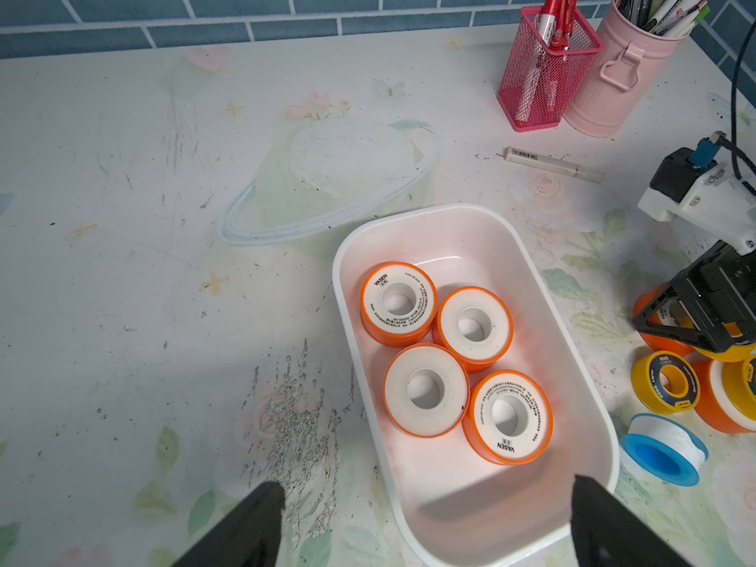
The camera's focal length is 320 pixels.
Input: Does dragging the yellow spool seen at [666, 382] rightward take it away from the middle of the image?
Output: yes
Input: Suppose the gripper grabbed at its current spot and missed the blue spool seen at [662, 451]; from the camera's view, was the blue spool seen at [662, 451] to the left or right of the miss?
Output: right
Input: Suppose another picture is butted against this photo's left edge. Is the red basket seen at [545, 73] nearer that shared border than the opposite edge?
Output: no
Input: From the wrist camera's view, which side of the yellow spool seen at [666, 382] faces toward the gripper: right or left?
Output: left
